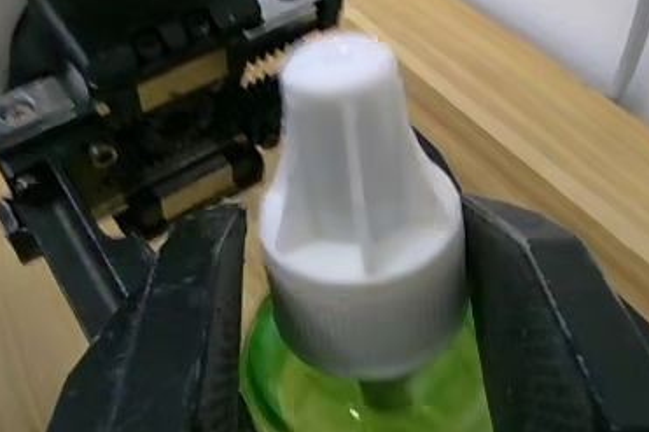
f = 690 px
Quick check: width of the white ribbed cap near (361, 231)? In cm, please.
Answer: Approximately 2.6 centimeters.
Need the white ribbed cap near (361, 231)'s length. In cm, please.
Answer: It comes to about 4.4 centimeters.
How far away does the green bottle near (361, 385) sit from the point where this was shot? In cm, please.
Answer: Close to 9.5 centimeters.
